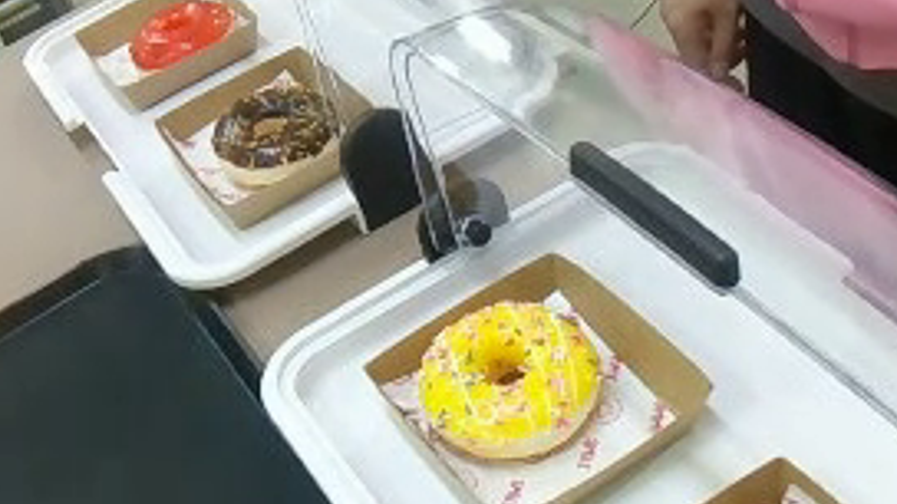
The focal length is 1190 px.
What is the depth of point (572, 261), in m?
0.653
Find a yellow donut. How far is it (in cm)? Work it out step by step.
Pixel: (506, 387)
Edges: (420, 382), (598, 382)
Size in pixels = 598 - 420 = 178 px
Actual size ≈ 9.2 cm
Distance = focal length × actual size / size in pixels = 1190 × 9.2 / 178 = 61.5 cm
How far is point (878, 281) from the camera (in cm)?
44.3
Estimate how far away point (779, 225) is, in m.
0.481
